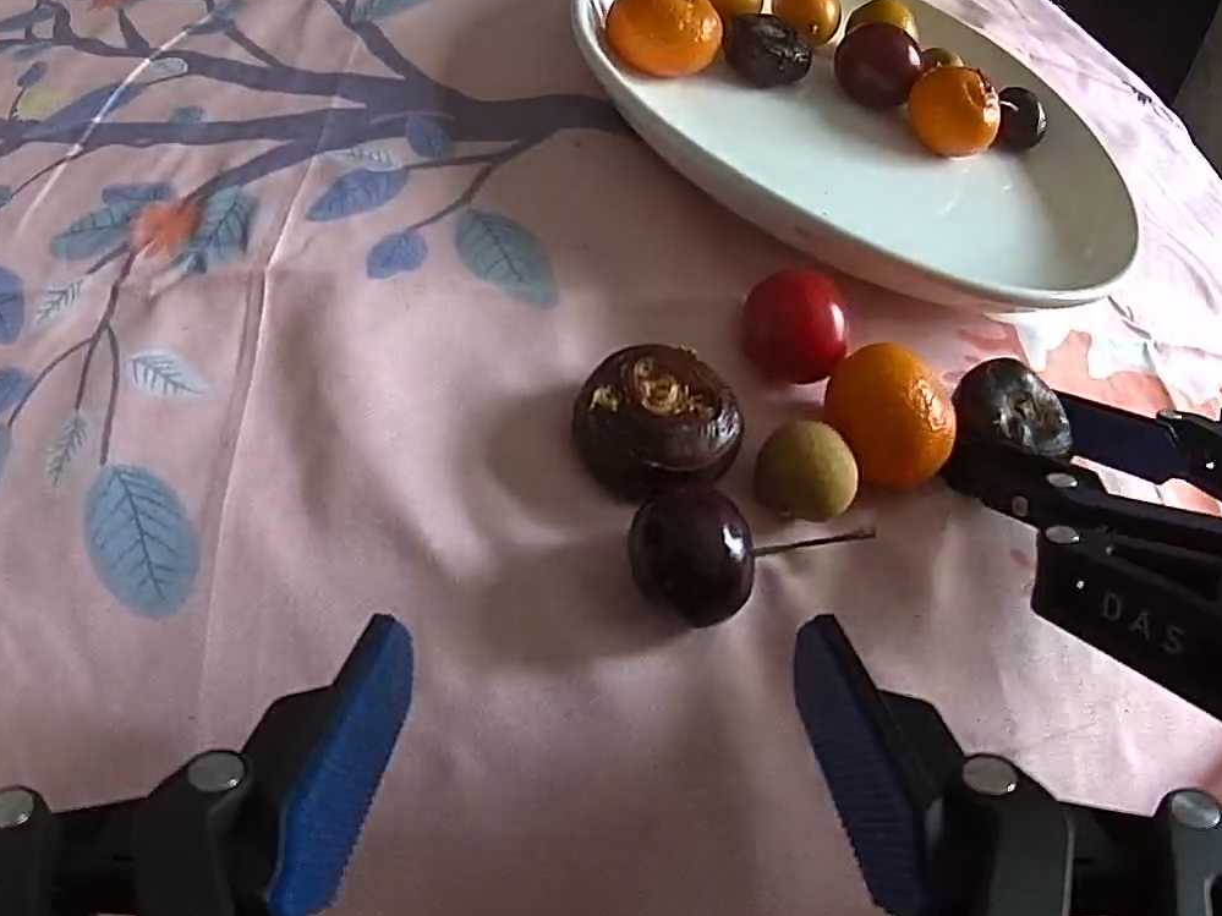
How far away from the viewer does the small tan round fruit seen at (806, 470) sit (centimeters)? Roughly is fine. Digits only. 17
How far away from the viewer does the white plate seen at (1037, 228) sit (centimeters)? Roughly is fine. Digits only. 28
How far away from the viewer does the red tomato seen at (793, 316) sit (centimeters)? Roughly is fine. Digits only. 19
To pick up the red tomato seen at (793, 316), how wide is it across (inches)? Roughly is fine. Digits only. 1
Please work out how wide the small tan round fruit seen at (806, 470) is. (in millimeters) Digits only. 25
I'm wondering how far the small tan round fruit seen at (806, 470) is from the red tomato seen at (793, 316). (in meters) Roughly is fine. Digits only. 0.05
